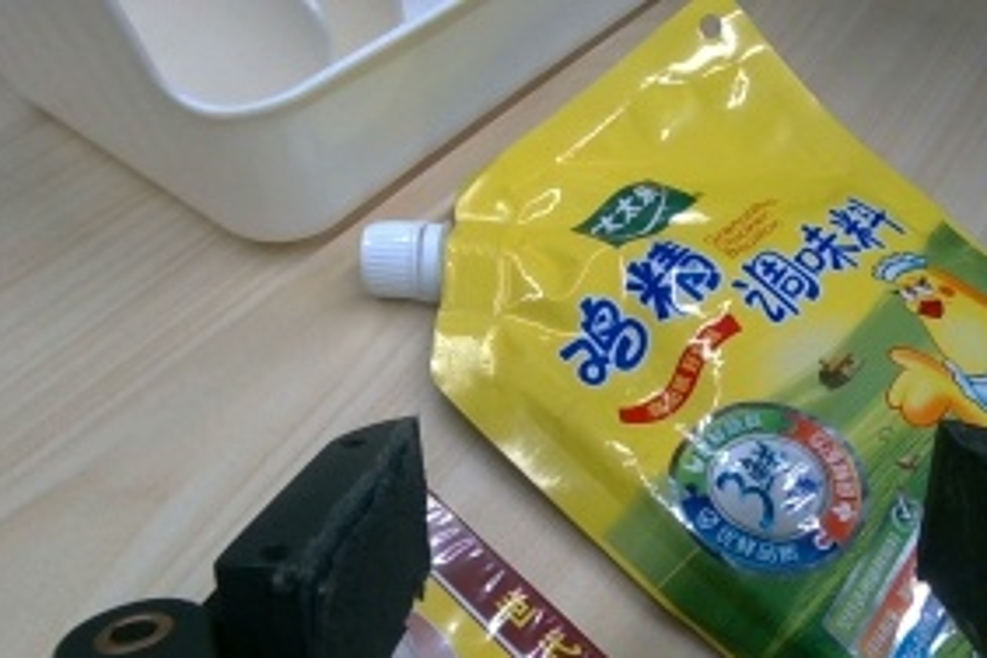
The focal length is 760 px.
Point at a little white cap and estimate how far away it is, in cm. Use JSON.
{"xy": [400, 243], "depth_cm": 19.5}
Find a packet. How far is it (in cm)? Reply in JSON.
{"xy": [729, 313], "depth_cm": 18.9}
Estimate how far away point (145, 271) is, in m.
0.208
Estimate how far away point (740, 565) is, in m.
0.156
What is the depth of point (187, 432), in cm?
18.3
